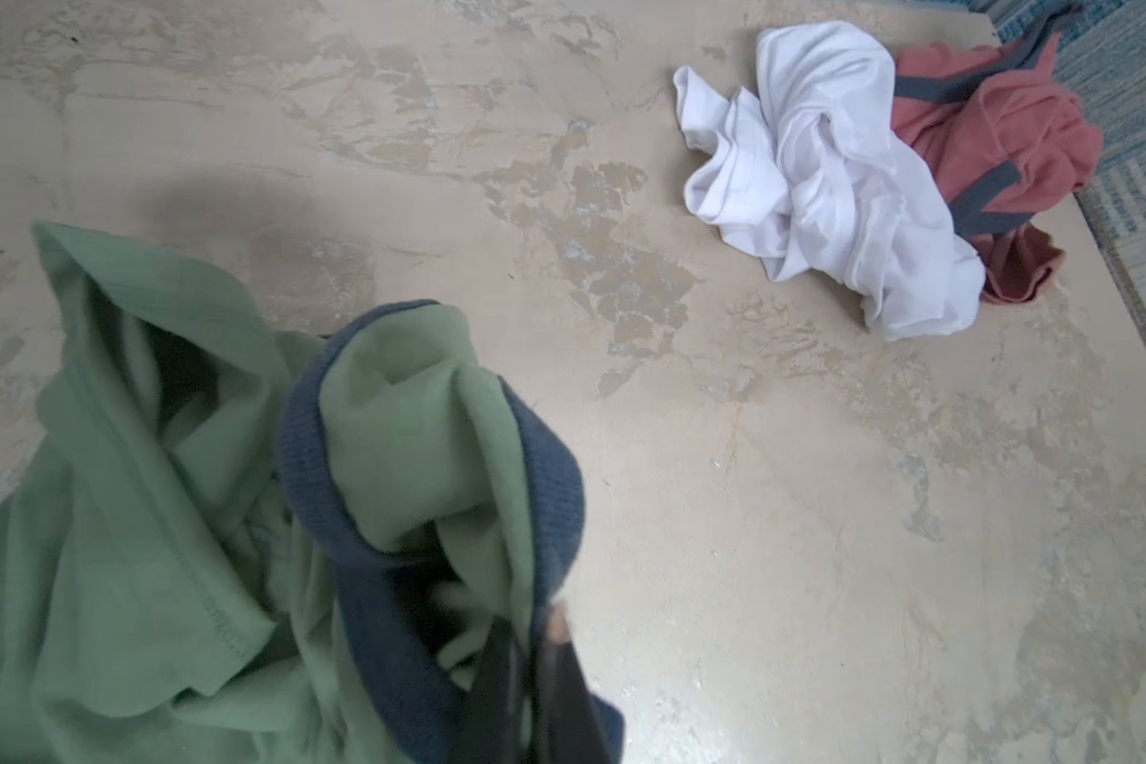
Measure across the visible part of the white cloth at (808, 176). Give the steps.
True span ≈ 22.9 cm
Endpoints: (757, 58), (876, 330)
Span in the image = √((876 − 757)² + (330 − 58)²) = 297 px
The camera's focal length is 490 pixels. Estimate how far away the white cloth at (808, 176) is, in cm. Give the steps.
Depth = focal length × true span ÷ span in the image = 490 × 22.9 ÷ 297 = 37.8 cm
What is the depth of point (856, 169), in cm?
35.7
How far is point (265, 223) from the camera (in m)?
0.31
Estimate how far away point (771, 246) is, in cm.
37.2
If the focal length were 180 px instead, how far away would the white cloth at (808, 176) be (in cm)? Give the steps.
Depth = focal length × true span ÷ span in the image = 180 × 22.9 ÷ 297 = 13.9 cm
